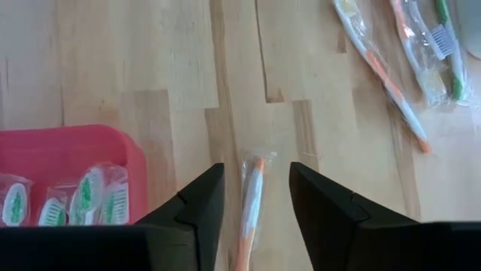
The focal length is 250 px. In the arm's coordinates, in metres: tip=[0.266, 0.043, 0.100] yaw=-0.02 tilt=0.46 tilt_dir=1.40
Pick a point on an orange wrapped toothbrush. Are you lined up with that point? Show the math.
Orange wrapped toothbrush: pixel (251, 197)
Going straight down, the gripper lands at: (242, 166)
Offset right in the picture: about 0.008 m
Offset up in the picture: about -0.027 m
Picture right, in the arm's axes = (cos(yaw), sin(yaw)) = (cos(-0.02), sin(-0.02)) = (1.000, -0.020)
Picture up, in the arm's axes = (-sin(yaw), cos(yaw)) = (0.020, 1.000)
Move = offset right * picture right + offset up * picture up = 0.008 * (1.000, -0.020) + (-0.027) * (0.020, 1.000) = (0.007, -0.027) m
Target = tip + move = (0.266, 0.043) + (0.007, -0.027) = (0.273, 0.016) m
Length of the move = sqrt(0.007^2 + (-0.027)^2) = 0.028 m
Lined up (within 0.02 m)? 0.028 >= 0.02, so no
